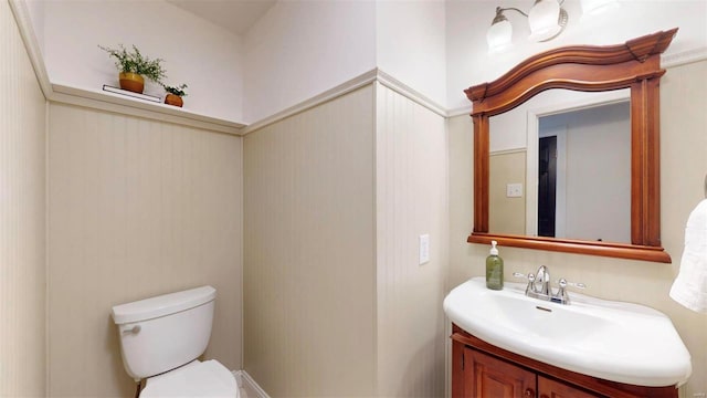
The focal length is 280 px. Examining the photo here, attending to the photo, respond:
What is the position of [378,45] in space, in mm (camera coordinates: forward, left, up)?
(1113, -99, 609)

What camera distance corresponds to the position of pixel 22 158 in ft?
2.83

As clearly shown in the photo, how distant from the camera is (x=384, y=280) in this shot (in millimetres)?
1146

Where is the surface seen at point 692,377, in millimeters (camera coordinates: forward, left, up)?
(966, -1170, -617)

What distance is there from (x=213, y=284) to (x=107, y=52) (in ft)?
4.72

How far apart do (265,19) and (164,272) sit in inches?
64.9

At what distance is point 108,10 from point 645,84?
2488 mm

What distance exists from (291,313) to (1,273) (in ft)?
3.58

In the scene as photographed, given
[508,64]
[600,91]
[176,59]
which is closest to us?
[600,91]

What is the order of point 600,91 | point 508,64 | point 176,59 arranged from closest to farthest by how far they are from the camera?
point 600,91 → point 508,64 → point 176,59

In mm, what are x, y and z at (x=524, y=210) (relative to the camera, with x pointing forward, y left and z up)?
(1307, -798, -54)

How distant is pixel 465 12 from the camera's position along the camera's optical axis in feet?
4.84

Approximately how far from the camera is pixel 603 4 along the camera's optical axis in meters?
1.03

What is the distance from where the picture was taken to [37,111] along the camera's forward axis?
1084 mm

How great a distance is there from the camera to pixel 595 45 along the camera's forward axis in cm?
109

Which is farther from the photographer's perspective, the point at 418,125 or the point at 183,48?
the point at 183,48

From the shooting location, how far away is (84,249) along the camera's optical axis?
1.40 meters

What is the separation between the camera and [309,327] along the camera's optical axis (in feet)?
4.59

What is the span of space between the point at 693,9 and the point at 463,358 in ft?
4.84

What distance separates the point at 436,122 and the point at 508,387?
118 cm

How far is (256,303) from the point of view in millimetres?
1809

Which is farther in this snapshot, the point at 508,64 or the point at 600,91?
the point at 508,64

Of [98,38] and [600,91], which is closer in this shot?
[600,91]
